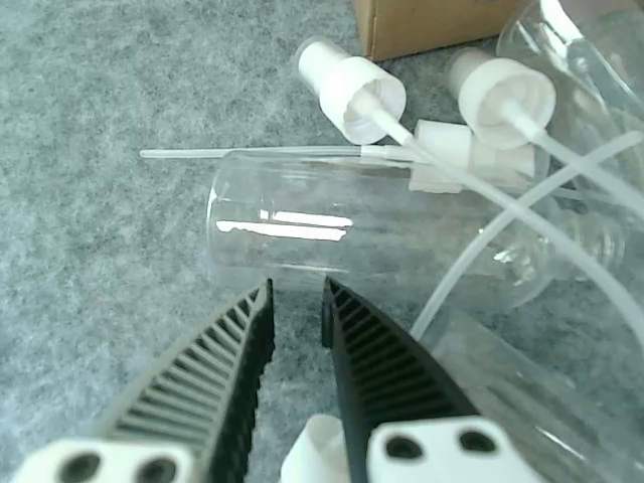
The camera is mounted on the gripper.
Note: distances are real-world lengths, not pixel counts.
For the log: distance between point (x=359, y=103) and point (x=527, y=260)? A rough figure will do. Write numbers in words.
sixty-six millimetres
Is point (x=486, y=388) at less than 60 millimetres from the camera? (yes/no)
no
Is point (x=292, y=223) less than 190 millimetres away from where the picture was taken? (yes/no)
yes
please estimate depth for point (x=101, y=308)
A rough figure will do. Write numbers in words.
one hundred fifty-one millimetres
